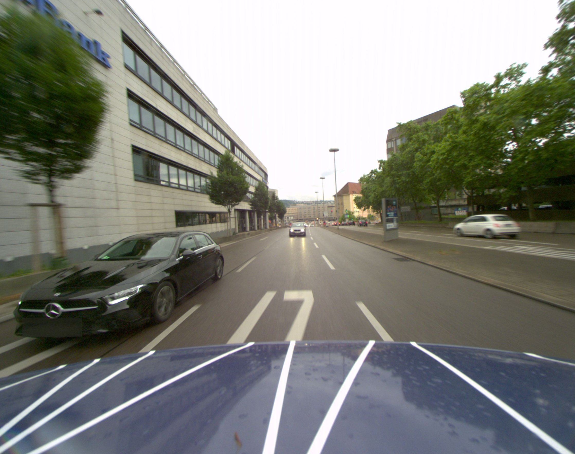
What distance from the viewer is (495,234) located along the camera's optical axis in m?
13.2

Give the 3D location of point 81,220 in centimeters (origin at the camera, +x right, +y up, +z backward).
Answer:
(-1029, 32, -1198)

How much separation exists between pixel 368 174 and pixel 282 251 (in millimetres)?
61623

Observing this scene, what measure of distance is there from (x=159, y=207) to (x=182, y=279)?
1600cm

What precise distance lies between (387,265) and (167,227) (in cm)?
1699

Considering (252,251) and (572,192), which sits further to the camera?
(572,192)

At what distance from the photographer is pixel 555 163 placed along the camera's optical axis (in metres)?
21.5

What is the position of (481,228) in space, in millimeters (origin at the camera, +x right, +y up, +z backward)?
(11945, -78, -14144)

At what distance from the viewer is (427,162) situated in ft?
104

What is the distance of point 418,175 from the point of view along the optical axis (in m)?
35.8

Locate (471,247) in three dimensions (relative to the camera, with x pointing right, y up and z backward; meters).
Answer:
(8.78, -0.97, -11.00)

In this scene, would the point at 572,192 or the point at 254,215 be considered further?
the point at 254,215

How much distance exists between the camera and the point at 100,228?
13.0 m

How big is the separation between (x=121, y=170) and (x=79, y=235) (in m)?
4.76

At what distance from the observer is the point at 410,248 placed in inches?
445

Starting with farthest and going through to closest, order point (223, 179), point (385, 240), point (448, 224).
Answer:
point (448, 224)
point (223, 179)
point (385, 240)

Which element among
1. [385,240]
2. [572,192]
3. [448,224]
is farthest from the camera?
[448,224]

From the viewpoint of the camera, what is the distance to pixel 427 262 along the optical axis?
810 centimetres

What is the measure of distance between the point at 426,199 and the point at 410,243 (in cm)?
3244

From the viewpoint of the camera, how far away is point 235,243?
1824cm

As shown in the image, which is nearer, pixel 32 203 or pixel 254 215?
pixel 32 203

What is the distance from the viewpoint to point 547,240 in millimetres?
13048

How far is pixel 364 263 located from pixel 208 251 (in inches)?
225
